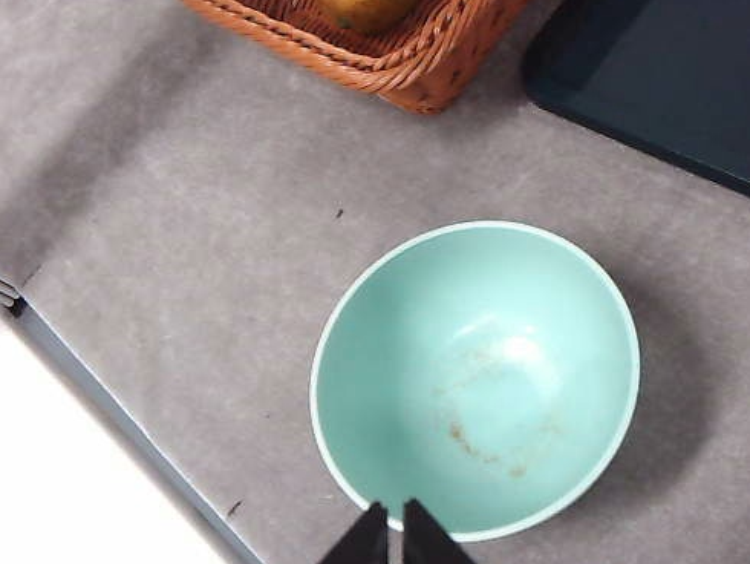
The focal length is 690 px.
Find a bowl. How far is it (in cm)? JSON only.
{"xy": [475, 376], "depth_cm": 30.2}
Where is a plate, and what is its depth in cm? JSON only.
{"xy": [723, 77], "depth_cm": 30.5}
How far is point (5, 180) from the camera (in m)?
0.475
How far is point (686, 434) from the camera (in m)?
0.265
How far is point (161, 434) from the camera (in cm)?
35.3
